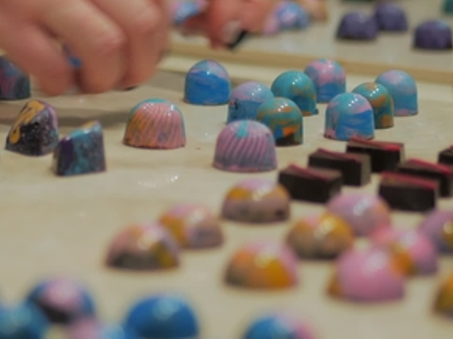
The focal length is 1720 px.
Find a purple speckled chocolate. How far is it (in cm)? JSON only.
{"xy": [368, 277], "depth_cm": 63.5}
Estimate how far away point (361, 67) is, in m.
1.060
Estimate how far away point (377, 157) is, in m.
0.789
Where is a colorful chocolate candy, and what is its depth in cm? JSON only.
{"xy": [156, 126], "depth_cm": 83.8}
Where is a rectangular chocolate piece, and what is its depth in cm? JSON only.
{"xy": [344, 165], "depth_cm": 76.8}
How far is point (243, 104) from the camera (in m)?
0.886
